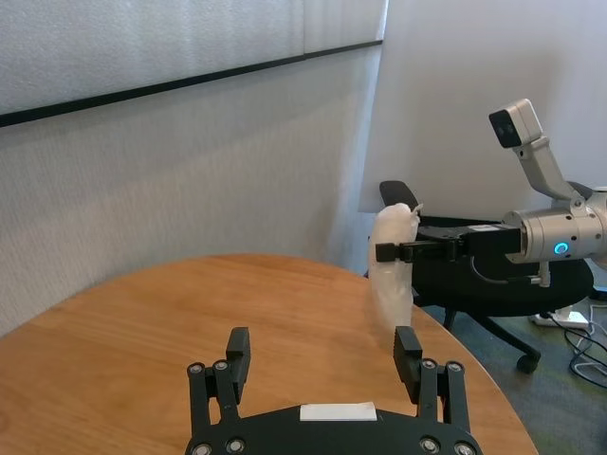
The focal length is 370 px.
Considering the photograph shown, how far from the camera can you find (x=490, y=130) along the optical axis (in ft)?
3.524

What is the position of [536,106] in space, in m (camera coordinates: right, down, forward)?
(0.648, -0.341, 1.008)

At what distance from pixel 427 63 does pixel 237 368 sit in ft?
3.719

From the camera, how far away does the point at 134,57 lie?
1.538 feet

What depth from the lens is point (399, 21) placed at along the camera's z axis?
3.421 ft

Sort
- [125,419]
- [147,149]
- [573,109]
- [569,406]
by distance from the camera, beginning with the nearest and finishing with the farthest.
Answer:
[125,419] → [147,149] → [573,109] → [569,406]

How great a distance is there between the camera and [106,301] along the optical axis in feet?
1.631

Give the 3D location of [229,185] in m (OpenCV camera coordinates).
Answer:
(-0.136, -0.090, 0.732)

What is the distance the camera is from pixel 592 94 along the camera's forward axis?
95.1 centimetres

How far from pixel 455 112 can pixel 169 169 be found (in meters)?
0.869

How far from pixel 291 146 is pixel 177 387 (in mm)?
625

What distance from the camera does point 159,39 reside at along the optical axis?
49.3 centimetres

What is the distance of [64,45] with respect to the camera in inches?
15.75

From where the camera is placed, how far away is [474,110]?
1.068 metres

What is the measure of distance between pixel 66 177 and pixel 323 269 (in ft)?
1.185

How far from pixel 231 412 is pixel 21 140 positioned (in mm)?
434

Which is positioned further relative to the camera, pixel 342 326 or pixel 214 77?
pixel 214 77

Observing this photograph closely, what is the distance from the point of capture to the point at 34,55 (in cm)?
38.0

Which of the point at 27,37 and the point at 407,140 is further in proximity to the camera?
the point at 407,140

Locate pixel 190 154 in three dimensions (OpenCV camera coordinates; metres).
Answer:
(-0.182, -0.128, 0.621)

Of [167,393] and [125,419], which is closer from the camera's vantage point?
[125,419]

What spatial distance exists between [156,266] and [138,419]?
25.0 centimetres

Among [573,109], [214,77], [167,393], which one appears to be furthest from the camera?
[573,109]
